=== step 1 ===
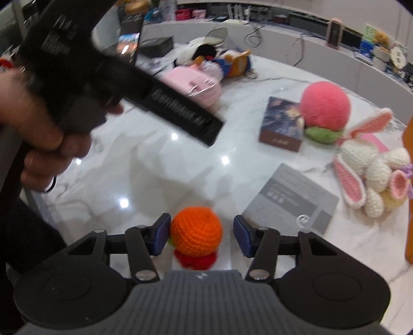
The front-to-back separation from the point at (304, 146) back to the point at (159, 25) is 1291 mm.
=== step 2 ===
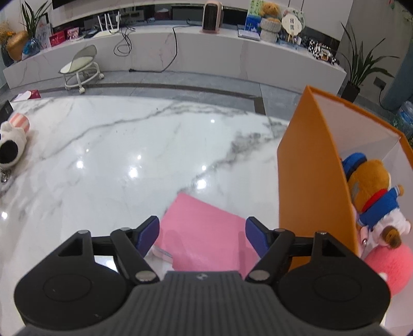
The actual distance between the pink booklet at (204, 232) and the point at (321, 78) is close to 1420 mm.
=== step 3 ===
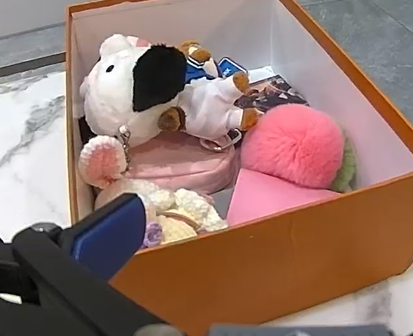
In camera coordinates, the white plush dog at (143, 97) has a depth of 337 mm.
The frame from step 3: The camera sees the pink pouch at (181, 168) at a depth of 381 mm.
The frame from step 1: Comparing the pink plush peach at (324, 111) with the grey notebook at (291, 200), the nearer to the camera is the grey notebook.
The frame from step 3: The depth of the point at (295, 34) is 428 mm.
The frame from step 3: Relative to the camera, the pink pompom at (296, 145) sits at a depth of 360 mm.
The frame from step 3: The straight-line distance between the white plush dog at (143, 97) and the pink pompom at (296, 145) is 120 mm.
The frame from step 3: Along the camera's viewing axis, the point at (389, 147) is 320 mm out.
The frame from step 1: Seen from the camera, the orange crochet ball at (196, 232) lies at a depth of 115 mm.
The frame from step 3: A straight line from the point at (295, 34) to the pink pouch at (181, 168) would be 166 mm long.
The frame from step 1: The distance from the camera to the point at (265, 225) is 170 mm.
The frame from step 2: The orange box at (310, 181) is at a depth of 165 mm.
